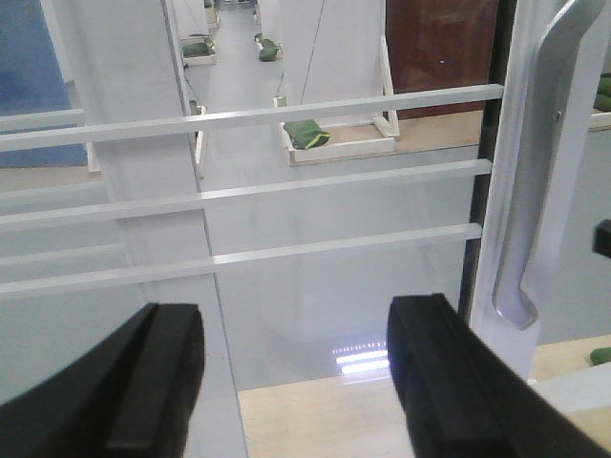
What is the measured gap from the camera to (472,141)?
0.41 m

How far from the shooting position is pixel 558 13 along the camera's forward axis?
34.8 cm

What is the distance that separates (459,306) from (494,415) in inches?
17.97

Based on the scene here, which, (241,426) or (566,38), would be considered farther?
(241,426)

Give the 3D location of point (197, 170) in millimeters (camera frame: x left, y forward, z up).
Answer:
(80, 393, 31)

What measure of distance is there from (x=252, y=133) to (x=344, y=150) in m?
0.08

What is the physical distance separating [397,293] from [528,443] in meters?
0.43

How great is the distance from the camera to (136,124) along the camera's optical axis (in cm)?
36.8

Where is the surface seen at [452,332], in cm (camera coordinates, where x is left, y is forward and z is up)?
(-3.3, 9.8, -2.6)

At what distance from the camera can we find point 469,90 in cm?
38.1

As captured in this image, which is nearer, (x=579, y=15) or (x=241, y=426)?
(x=579, y=15)

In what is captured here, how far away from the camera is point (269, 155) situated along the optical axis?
0.40 metres

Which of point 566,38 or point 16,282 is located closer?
point 566,38

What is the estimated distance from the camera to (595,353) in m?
1.29

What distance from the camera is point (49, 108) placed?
0.37 meters

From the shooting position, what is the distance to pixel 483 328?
1.678ft

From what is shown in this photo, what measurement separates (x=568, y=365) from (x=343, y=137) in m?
1.25

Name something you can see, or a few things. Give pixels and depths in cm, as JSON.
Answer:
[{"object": "handle", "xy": [535, 172], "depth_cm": 43.8}]
